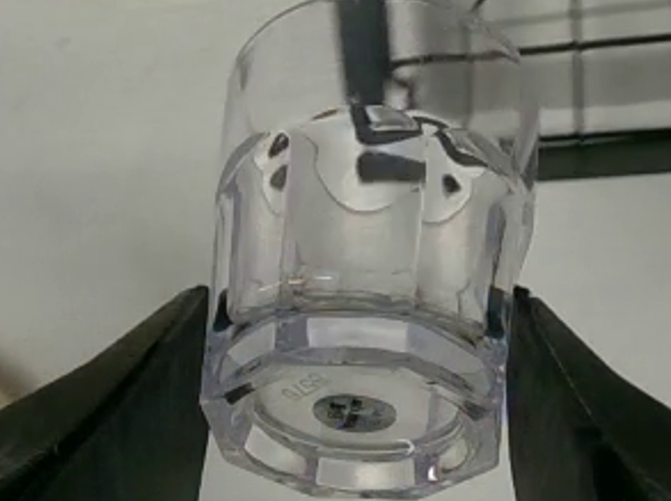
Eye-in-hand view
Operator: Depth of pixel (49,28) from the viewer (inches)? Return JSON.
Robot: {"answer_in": 15.9}
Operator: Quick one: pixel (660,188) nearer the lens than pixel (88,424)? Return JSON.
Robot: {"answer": false}
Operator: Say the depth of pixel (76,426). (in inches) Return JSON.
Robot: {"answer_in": 3.7}
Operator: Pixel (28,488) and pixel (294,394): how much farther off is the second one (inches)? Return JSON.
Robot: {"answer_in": 2.1}
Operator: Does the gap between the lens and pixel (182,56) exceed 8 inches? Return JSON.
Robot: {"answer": true}
